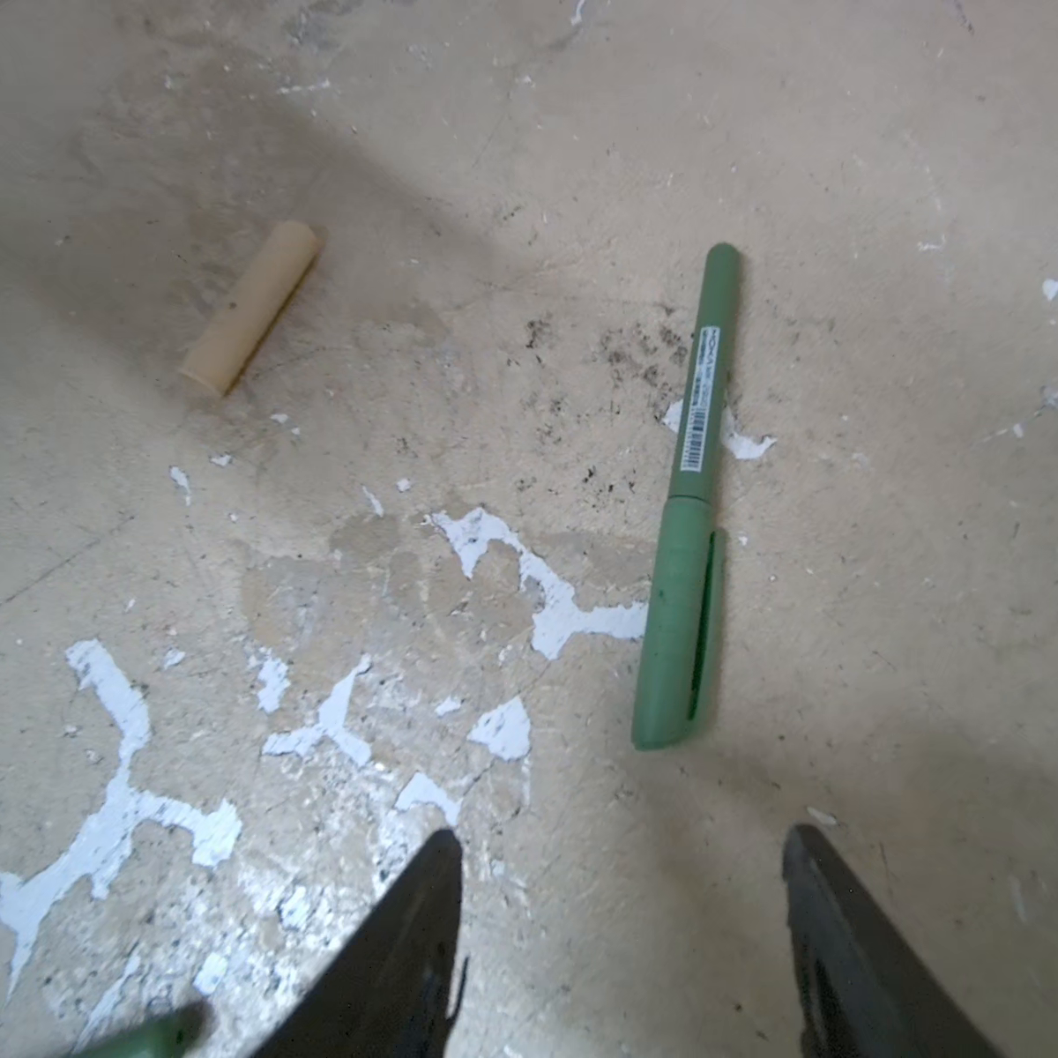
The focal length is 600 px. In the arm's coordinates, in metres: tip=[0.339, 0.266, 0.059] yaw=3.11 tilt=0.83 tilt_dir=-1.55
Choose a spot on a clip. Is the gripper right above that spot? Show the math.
Clip: at (715, 609)
Where the gripper would land: (622, 833)
Error right in the picture ≈ 0.024 m
Error up in the picture ≈ 0.050 m
Picture right, in the arm's axes = (cos(yaw), sin(yaw)) = (cos(3.11), sin(3.11)) = (-1.000, 0.032)
Picture up, in the arm's axes = (-sin(yaw), cos(yaw)) = (-0.032, -1.000)
Move = error right × picture right + error up × picture up = 0.024 × (-1.000, 0.032) + 0.050 × (-0.032, -1.000) = (-0.026, -0.049) m
New position = tip + move = (0.339, 0.266) + (-0.026, -0.049) = (0.313, 0.217) m
Length of the move = √((-0.026)² + (-0.049)²) = 0.055 m
Lined up (within 0.02 m)? 0.055 ≥ 0.02, so no
